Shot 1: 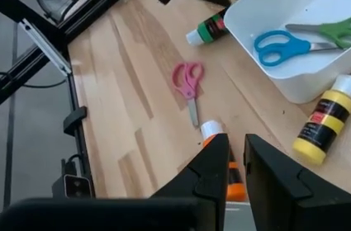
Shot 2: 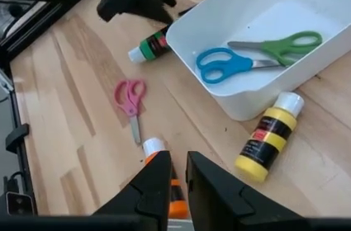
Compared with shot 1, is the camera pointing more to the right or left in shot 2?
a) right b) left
a)

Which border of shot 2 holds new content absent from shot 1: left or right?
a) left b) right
b)

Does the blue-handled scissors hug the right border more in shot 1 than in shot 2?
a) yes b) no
a)

